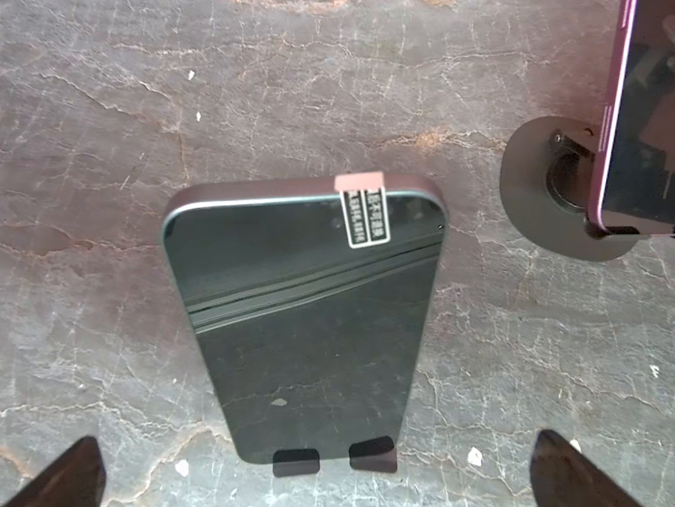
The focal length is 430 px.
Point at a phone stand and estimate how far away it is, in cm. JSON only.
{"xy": [553, 143], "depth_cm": 25.7}
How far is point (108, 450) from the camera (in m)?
0.214
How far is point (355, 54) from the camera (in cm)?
28.2
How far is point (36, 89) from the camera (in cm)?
27.7
